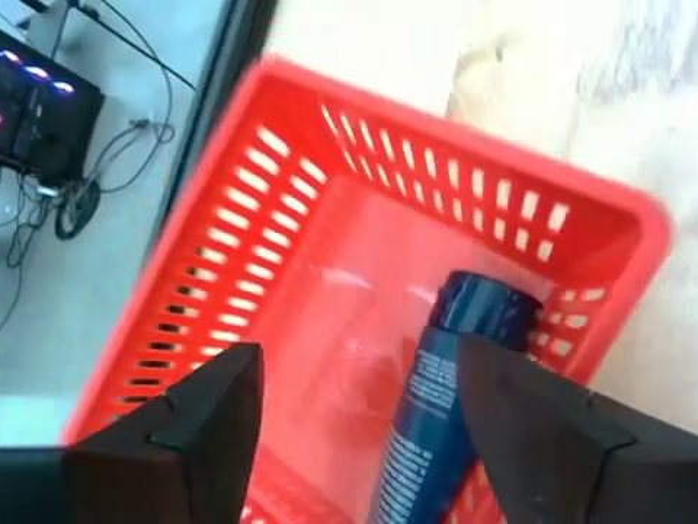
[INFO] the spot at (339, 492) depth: 16.8cm
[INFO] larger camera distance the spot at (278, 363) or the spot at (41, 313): the spot at (41, 313)
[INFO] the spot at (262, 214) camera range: 17.7cm
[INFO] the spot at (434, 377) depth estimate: 13.9cm
